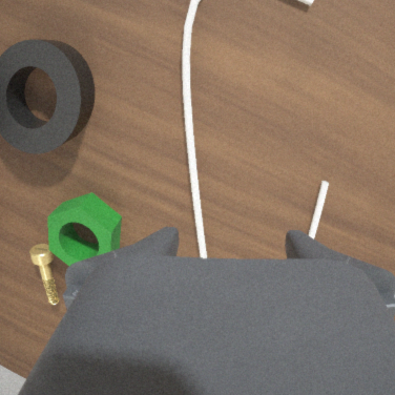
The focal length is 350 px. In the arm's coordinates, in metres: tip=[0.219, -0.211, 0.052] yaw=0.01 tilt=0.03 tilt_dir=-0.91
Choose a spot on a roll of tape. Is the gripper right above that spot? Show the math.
Roll of tape: at (14, 102)
Going straight down, the gripper lands at: (231, 179)
Offset right in the image ≈ -0.118 m
Offset up in the image ≈ 0.045 m
Image right, in the arm's axes = (cos(yaw), sin(yaw)) = (cos(0.01), sin(0.01)) = (1.000, 0.010)
Image up, in the arm's axes = (-sin(yaw), cos(yaw)) = (-0.010, 1.000)
Move = offset right × image right + offset up × image up = -0.118 × (1.000, 0.010) + 0.045 × (-0.010, 1.000) = (-0.118, 0.044) m
Goal = tip + move = (0.219, -0.211) + (-0.118, 0.044) = (0.101, -0.167) m
Length of the move = √((-0.118)² + 0.044²) = 0.126 m
Lined up (within 0.02 m)? 0.126 ≥ 0.02, so no
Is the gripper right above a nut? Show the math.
Nut: at (88, 215)
Going straight down, the gripper lands at: (231, 179)
Offset right in the image ≈ -0.074 m
Offset up in the image ≈ -0.015 m
Image right, in the arm's axes = (cos(yaw), sin(yaw)) = (cos(0.01), sin(0.01)) = (1.000, 0.010)
Image up, in the arm's axes = (-sin(yaw), cos(yaw)) = (-0.010, 1.000)
Move = offset right × image right + offset up × image up = -0.074 × (1.000, 0.010) + (-0.015) × (-0.010, 1.000) = (-0.074, -0.016) m
Goal = tip + move = (0.219, -0.211) + (-0.074, -0.016) = (0.145, -0.227) m
Length of the move = √((-0.074)² + (-0.016)²) = 0.076 m
Lined up (within 0.02 m)? 0.076 ≥ 0.02, so no
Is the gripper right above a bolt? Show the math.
Bolt: at (43, 260)
Going straight down, the gripper lands at: (231, 179)
Offset right in the image ≈ -0.116 m
Offset up in the image ≈ -0.052 m
Image right, in the arm's axes = (cos(yaw), sin(yaw)) = (cos(0.01), sin(0.01)) = (1.000, 0.010)
Image up, in the arm's axes = (-sin(yaw), cos(yaw)) = (-0.010, 1.000)
Move = offset right × image right + offset up × image up = -0.116 × (1.000, 0.010) + (-0.052) × (-0.010, 1.000) = (-0.115, -0.053) m
Goal = tip + move = (0.219, -0.211) + (-0.115, -0.053) = (0.104, -0.264) m
Length of the move = √((-0.115)² + (-0.053)²) = 0.127 m
Lined up (within 0.02 m)? 0.127 ≥ 0.02, so no
